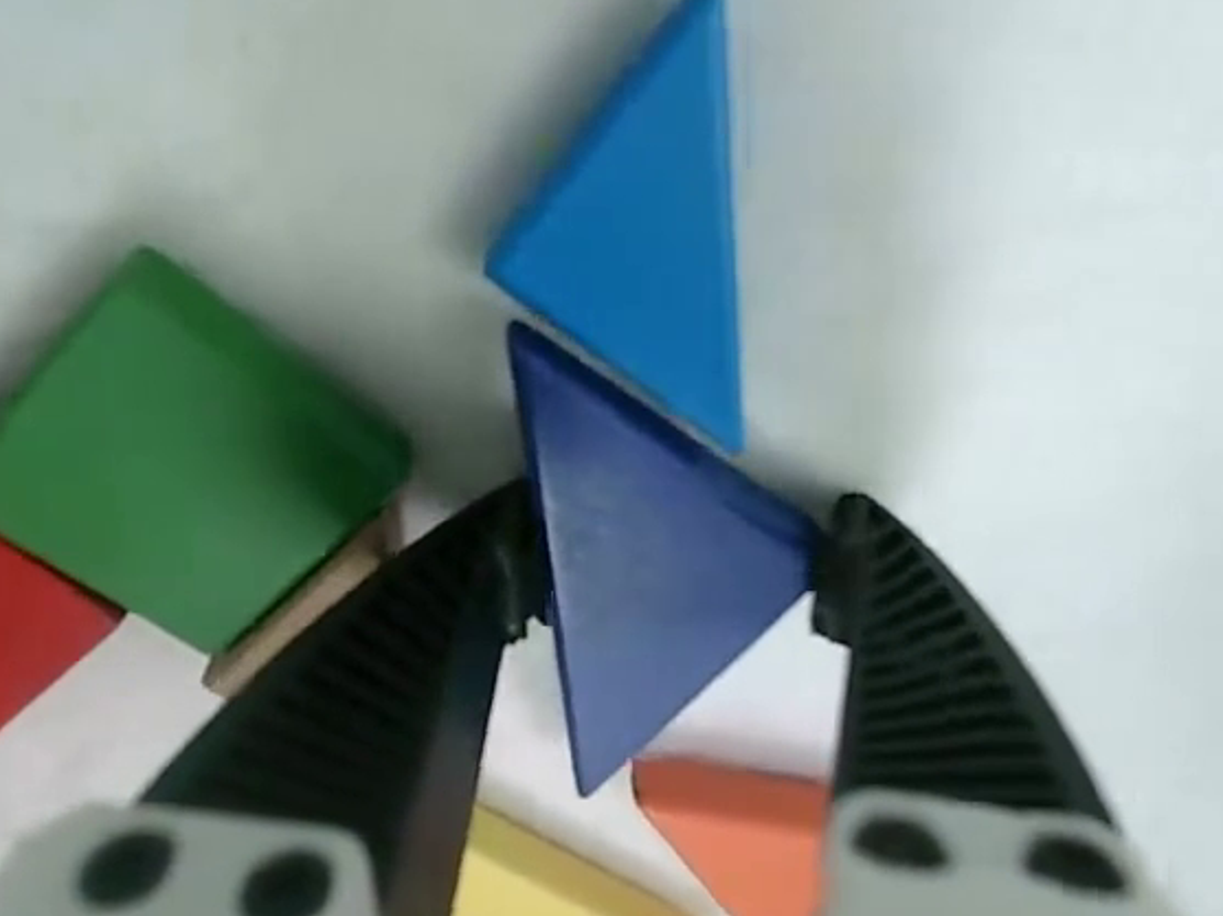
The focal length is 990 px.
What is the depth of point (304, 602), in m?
0.11
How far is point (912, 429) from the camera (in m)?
0.12
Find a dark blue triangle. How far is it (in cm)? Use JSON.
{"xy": [662, 591], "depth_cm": 11.8}
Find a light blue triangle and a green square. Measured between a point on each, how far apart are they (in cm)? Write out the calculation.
Light blue triangle: pixel (637, 229), depth ~ 9.7 cm
Green square: pixel (170, 447), depth ~ 10.4 cm
Difference across the image ~ 5.3 cm
Depth difference = 10.4 - 9.7 = 0.7 cm
Total distance = sqrt(difference across the image**2 + depth difference**2) = sqrt(5.3**2 + 0.7**2) = 5.3 cm
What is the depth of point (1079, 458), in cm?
12.3
